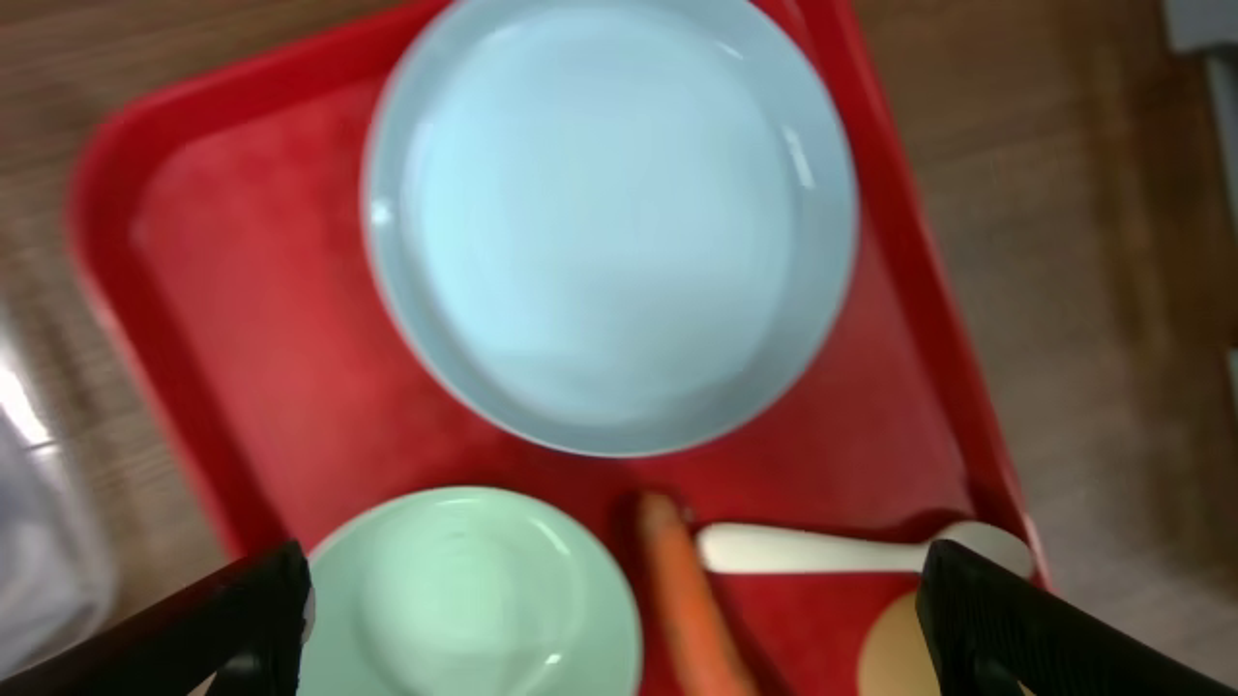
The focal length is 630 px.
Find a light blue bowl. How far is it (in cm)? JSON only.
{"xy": [608, 194], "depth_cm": 25.1}
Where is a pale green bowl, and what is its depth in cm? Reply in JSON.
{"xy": [474, 592], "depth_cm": 24.9}
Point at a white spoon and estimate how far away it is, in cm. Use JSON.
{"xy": [741, 548], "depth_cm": 26.0}
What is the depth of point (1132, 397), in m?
0.311
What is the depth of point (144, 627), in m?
0.066
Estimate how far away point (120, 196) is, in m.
0.214
